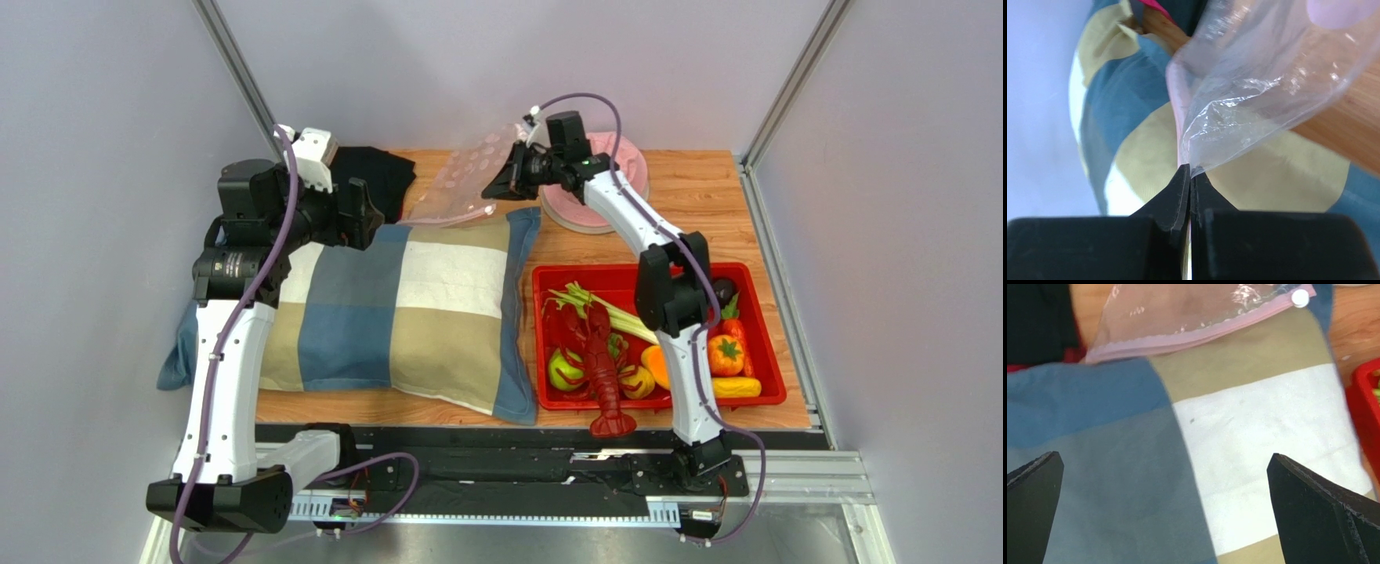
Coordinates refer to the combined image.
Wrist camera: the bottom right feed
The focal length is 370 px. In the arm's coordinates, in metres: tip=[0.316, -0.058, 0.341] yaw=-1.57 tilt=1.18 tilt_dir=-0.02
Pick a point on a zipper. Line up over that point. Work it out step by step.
Zipper: at (1190, 337)
Spot straight below the gripper: (1154, 499)
Error right in the image ≈ 0.039 m
Error up in the image ≈ 0.190 m
Image right, in the arm's axes = (cos(yaw), sin(yaw)) = (cos(-1.57), sin(-1.57)) = (0.001, -1.000)
Image up, in the arm's axes = (-sin(yaw), cos(yaw)) = (1.000, 0.001)
Move = error right × image right + error up × image up = 0.039 × (0.001, -1.000) + 0.190 × (1.000, 0.001) = (0.190, -0.039) m
Target = tip + move = (0.316, -0.058) + (0.190, -0.039) = (0.506, -0.097) m
Distance to move = √(0.190² + (-0.039)²) = 0.194 m
Lined up before moving (within 0.02 m)? 0.194 ≥ 0.02, so no
